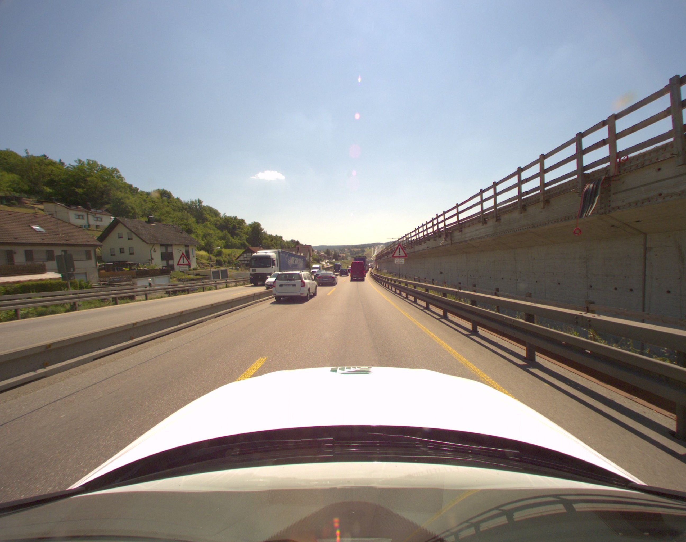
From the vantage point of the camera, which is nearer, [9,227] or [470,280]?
[470,280]

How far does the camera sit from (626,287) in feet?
23.2

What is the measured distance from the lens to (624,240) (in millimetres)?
7070

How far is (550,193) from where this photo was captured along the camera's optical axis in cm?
825

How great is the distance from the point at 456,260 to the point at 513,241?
7380mm

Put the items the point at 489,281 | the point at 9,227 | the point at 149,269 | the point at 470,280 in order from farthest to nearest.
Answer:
1. the point at 149,269
2. the point at 9,227
3. the point at 470,280
4. the point at 489,281

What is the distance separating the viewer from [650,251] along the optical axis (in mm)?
6464

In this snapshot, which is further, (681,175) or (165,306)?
(165,306)

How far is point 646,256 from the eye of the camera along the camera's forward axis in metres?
6.57

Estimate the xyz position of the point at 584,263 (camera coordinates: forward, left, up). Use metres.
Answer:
(8.30, -7.65, 0.20)

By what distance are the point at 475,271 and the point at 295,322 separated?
40.5 ft

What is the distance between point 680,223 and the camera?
569 centimetres

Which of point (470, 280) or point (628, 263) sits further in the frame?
point (470, 280)

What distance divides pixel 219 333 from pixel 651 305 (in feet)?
35.9

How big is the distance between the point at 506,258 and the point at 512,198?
3.50 meters

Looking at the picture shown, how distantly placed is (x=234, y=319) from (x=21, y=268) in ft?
107

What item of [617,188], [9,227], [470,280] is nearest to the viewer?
[617,188]

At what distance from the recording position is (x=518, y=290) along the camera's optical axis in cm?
1173

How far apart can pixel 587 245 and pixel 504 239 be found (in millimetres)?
3262

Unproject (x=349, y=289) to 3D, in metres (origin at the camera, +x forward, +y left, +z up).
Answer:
(21.01, -0.16, -1.61)

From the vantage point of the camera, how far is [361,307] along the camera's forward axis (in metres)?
10.5

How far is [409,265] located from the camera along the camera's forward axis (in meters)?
34.3

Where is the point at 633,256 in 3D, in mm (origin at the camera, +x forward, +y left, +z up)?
(6869, -7645, 356)
